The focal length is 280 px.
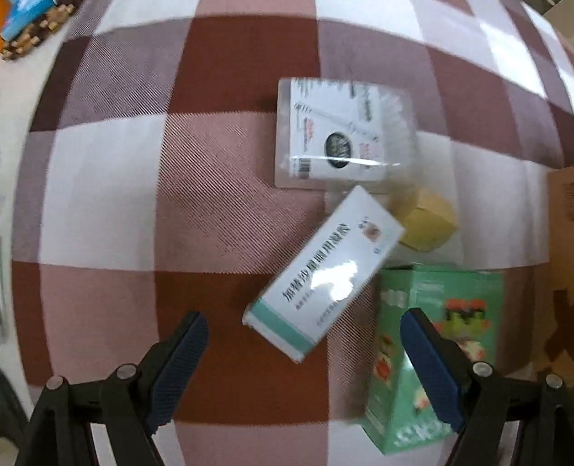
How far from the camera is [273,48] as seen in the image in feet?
0.626

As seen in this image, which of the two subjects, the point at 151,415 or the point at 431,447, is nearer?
the point at 151,415

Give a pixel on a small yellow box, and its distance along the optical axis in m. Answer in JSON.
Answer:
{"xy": [427, 218], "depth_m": 0.158}

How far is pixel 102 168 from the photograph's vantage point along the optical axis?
17.0cm

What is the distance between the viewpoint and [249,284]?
17.2 cm

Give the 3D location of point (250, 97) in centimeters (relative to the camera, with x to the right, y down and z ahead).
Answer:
(-2.7, -9.7, 18.4)

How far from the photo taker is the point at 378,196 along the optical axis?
7.10 inches

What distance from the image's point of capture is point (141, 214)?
6.70 inches

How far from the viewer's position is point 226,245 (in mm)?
174

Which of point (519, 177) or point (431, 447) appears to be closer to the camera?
point (431, 447)

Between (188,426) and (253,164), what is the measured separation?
190mm

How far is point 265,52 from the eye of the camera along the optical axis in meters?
0.190

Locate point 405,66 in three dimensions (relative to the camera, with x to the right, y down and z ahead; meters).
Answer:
(0.102, -0.148, 0.201)

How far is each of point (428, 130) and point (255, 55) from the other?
0.151m

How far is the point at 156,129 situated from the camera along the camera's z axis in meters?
0.176

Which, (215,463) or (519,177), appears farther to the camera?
(519,177)

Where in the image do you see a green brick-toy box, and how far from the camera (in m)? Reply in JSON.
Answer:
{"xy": [393, 395], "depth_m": 0.133}

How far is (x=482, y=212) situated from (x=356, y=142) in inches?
5.45

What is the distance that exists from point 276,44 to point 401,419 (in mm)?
280
